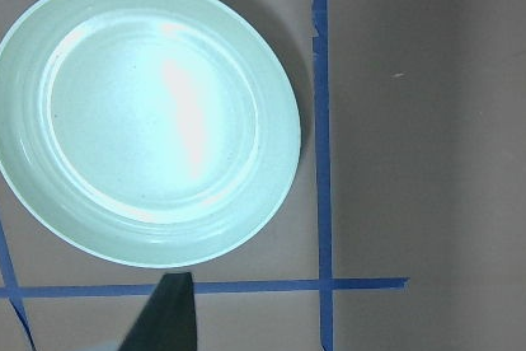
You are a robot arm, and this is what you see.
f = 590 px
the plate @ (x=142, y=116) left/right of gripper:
left
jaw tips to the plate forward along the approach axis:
9 inches
